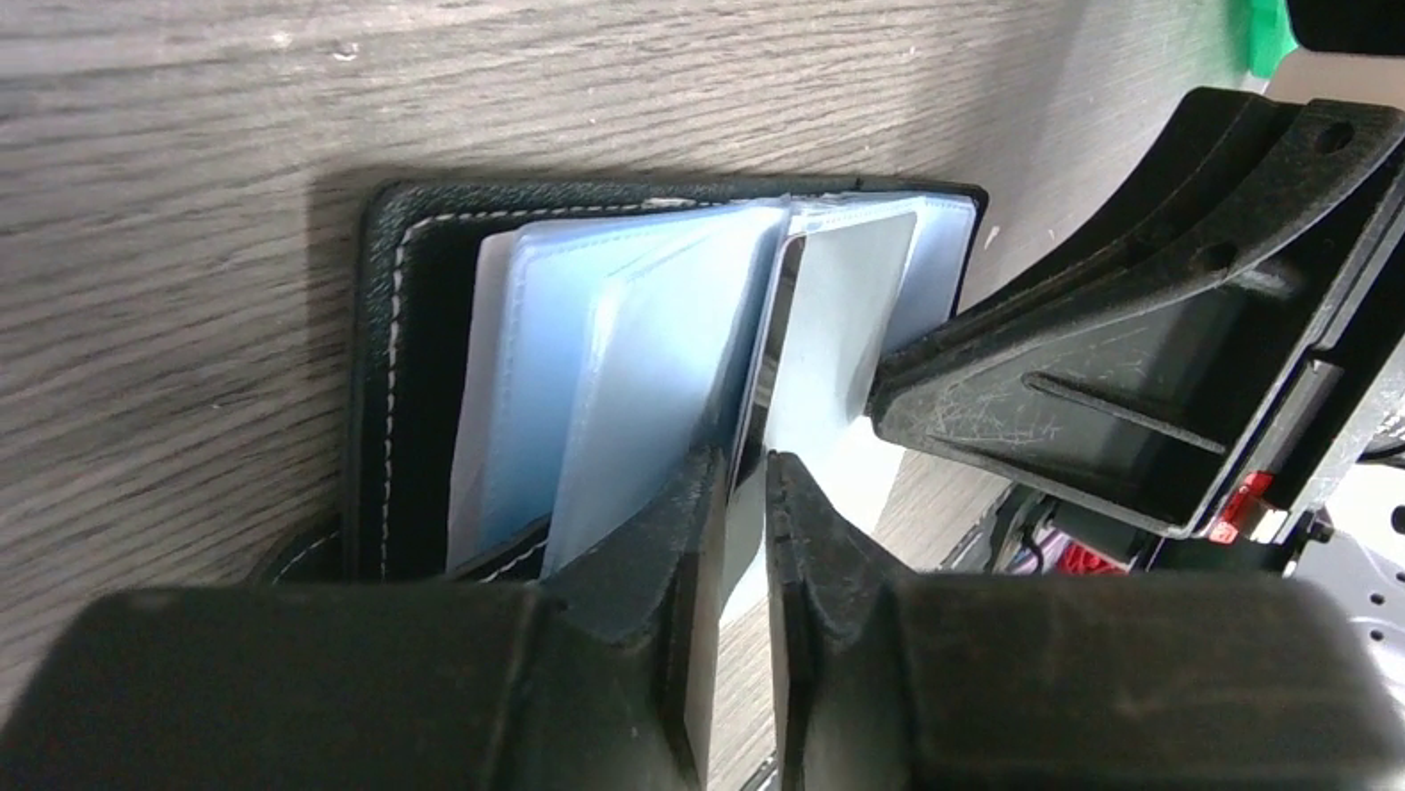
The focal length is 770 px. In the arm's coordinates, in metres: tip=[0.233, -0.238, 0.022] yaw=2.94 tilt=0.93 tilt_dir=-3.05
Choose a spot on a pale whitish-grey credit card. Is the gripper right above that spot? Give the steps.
Pale whitish-grey credit card: pixel (852, 335)
Going straight down, the gripper lands at: (742, 460)
Error right in the picture ≈ 0.035 m
Error up in the picture ≈ 0.011 m
Picture right, in the arm's axes = (cos(yaw), sin(yaw)) = (cos(2.94), sin(2.94)) = (-0.980, 0.200)
Picture up, in the arm's axes = (-sin(yaw), cos(yaw)) = (-0.200, -0.980)
Move = error right × picture right + error up × picture up = 0.035 × (-0.980, 0.200) + 0.011 × (-0.200, -0.980) = (-0.037, -0.004) m
New position = tip + move = (0.233, -0.238) + (-0.037, -0.004) = (0.196, -0.242) m
Length of the move = √((-0.037)² + (-0.004)²) = 0.037 m
Lined up (within 0.02 m)? 0.037 ≥ 0.02, so no
